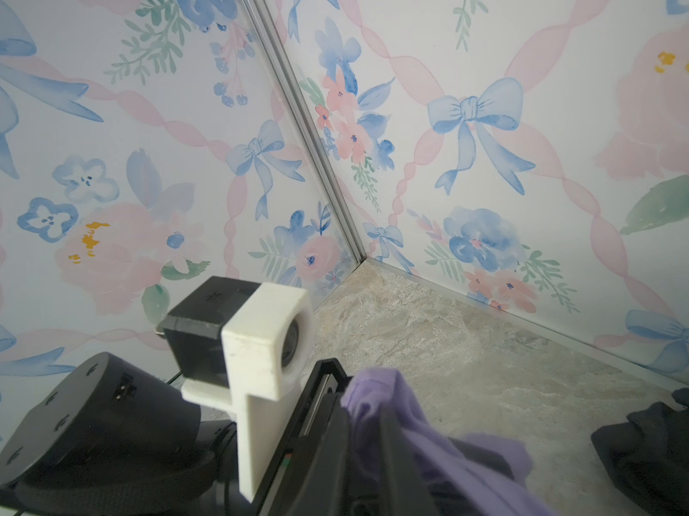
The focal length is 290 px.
> With 5.6 centimetres more along my pointing direction, would I still be short of the dark garment at (685,477)?
yes
> The dark garment at (685,477): lateral and vertical shift needed to align the TCP?
33.0 centimetres right, 23.0 centimetres down
